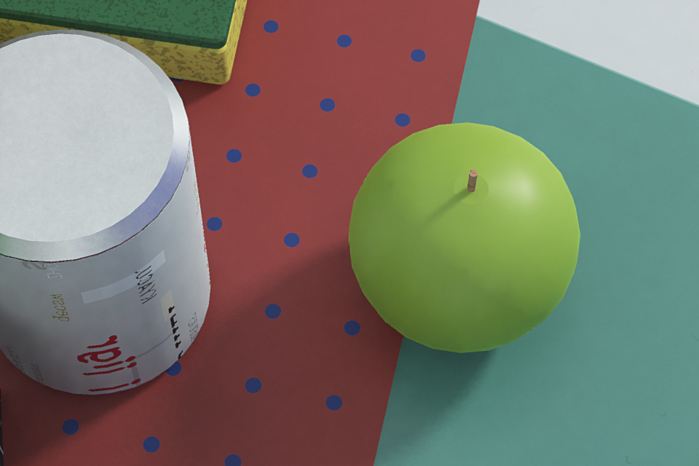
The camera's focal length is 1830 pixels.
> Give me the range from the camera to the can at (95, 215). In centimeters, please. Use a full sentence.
The distance from the camera to the can at (95, 215) is 49.9 cm.
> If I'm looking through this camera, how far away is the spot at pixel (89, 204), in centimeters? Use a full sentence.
Relative to the camera, the spot at pixel (89, 204) sits at a depth of 50.1 cm.
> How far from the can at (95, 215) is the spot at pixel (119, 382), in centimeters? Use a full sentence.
The real-world distance between the spot at pixel (119, 382) and the can at (95, 215) is approximately 9.9 cm.
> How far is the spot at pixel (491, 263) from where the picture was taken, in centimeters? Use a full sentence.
Relative to the camera, the spot at pixel (491, 263) sits at a depth of 54.8 cm.
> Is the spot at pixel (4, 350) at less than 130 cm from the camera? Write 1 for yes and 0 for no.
1
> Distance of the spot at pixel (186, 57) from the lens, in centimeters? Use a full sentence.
The depth of the spot at pixel (186, 57) is 62.9 cm.
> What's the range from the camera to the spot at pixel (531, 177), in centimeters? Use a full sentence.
From the lens, the spot at pixel (531, 177) is about 55.9 cm away.
